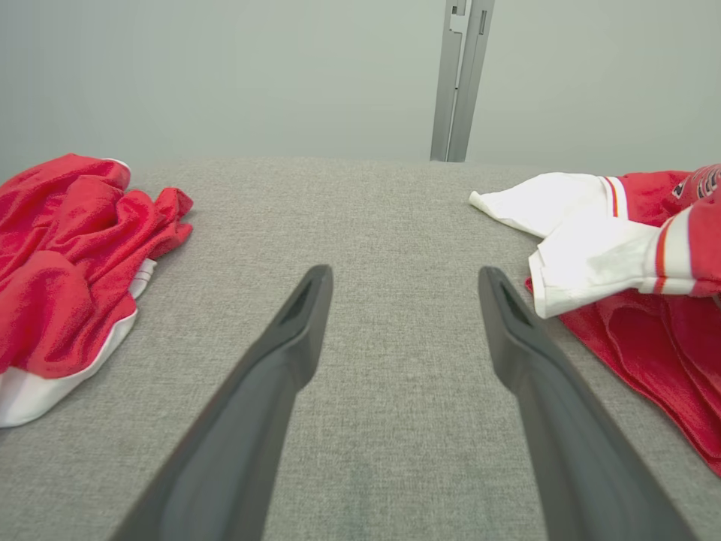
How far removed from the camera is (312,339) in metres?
0.087

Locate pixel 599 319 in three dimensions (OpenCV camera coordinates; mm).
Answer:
(142, 30, 206)

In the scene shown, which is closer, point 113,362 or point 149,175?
point 113,362

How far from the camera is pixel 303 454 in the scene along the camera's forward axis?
167 mm

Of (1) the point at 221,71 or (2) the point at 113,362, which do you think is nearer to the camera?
(2) the point at 113,362

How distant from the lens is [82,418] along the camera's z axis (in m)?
0.181

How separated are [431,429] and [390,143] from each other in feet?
2.052

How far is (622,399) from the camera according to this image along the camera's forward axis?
17.7 cm

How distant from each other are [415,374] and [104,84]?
2.566 feet

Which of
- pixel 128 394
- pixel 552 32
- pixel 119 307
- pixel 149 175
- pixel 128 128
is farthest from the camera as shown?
pixel 128 128

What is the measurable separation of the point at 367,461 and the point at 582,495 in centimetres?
12.5

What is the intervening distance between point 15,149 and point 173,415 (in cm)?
88.5

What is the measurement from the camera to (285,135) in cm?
71.0

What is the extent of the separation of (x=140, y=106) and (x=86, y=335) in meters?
0.655

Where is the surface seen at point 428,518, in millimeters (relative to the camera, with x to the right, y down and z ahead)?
(28, 101, 148)

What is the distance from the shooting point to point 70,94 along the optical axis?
2.233 feet

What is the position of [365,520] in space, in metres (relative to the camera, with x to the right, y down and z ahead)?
(0.002, 0.100, 0.148)

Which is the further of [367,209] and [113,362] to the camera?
[367,209]

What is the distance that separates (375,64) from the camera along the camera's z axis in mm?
619

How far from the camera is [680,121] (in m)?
0.627

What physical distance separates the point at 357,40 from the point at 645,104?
0.538 meters

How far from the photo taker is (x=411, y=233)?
285 mm

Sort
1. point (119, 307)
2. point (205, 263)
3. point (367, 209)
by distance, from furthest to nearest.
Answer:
point (367, 209)
point (205, 263)
point (119, 307)
